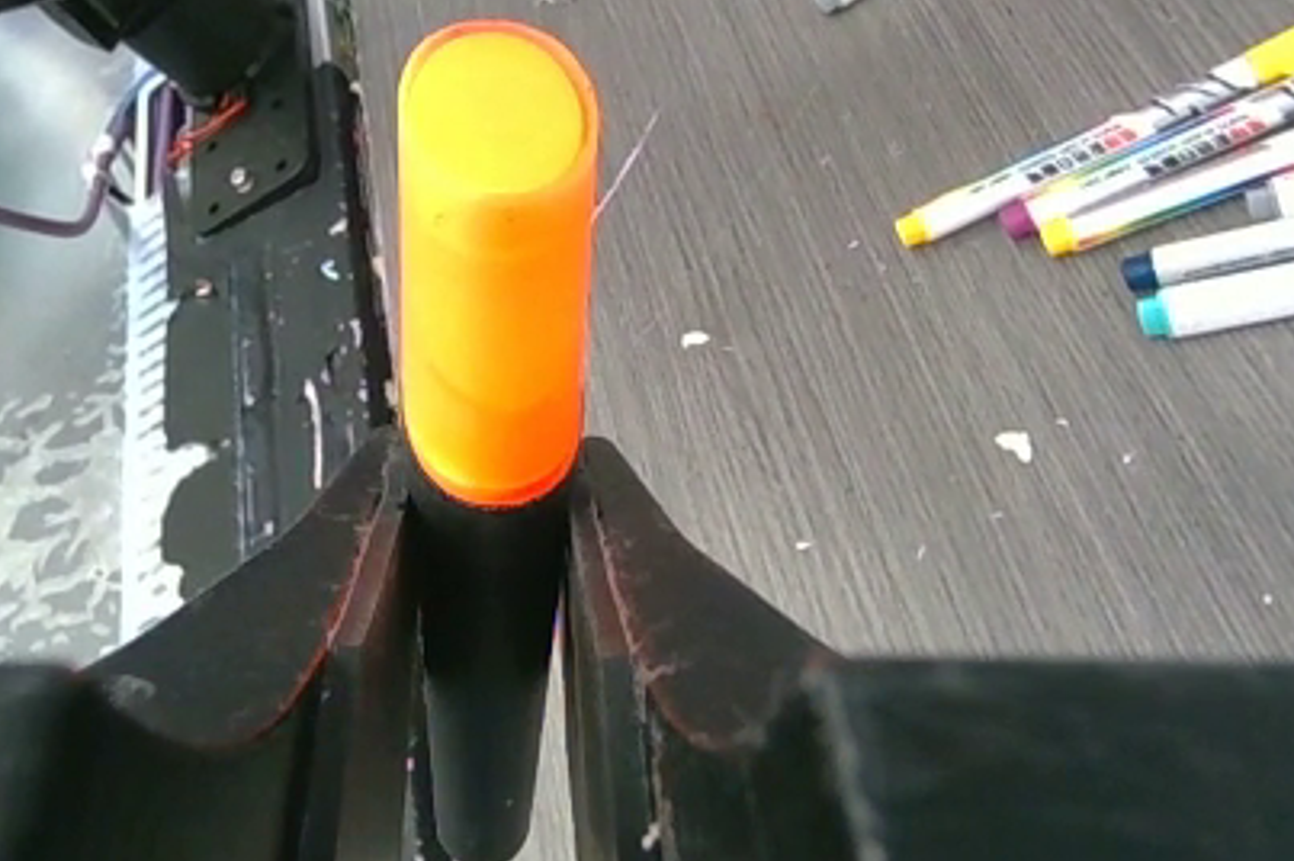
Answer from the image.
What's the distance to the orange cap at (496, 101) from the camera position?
~9.5 centimeters
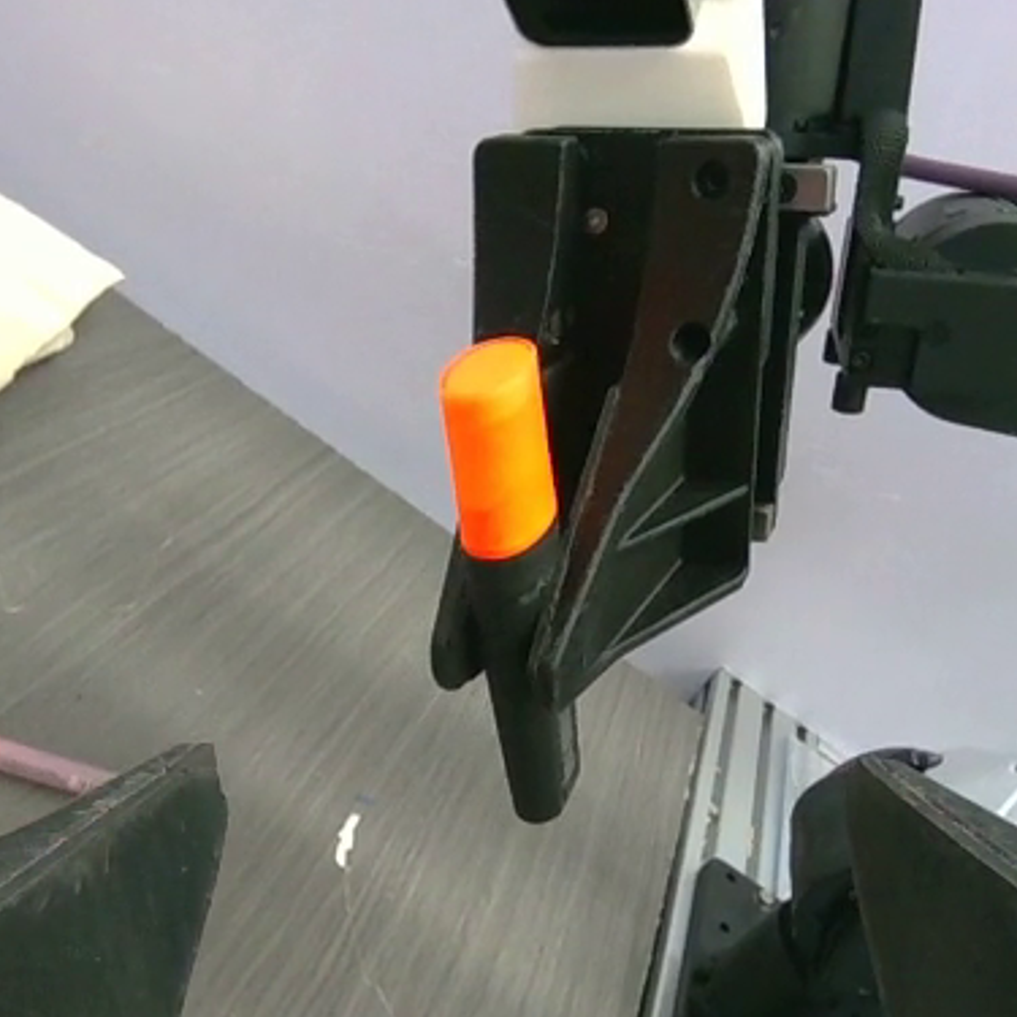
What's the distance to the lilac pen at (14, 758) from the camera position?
~37.7 centimeters
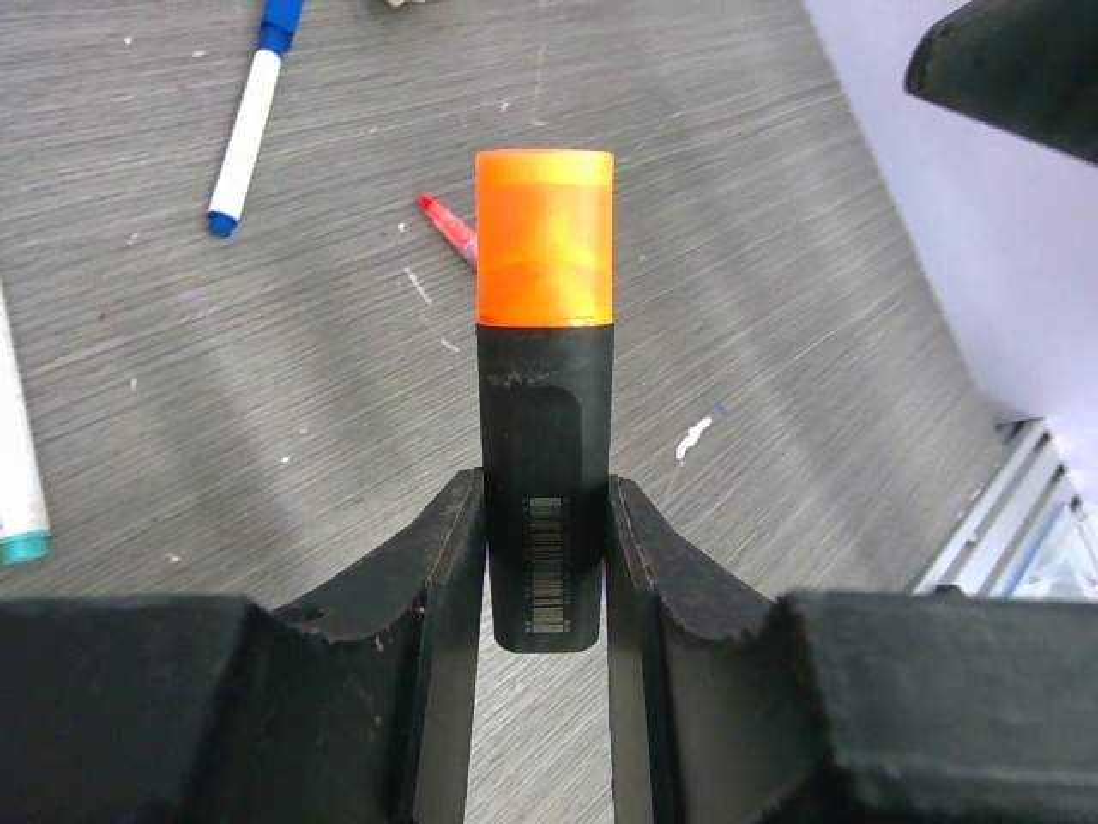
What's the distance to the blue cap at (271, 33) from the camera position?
~24.4 centimeters
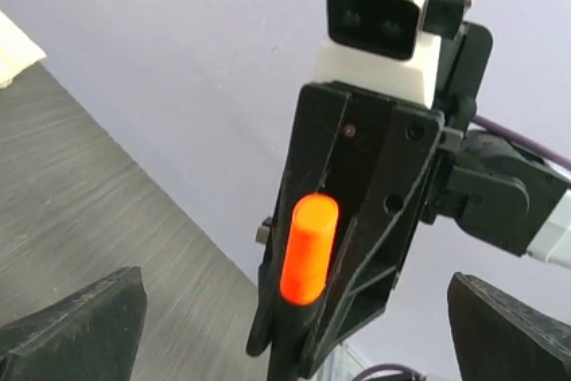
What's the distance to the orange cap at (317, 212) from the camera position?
~18.5 centimeters
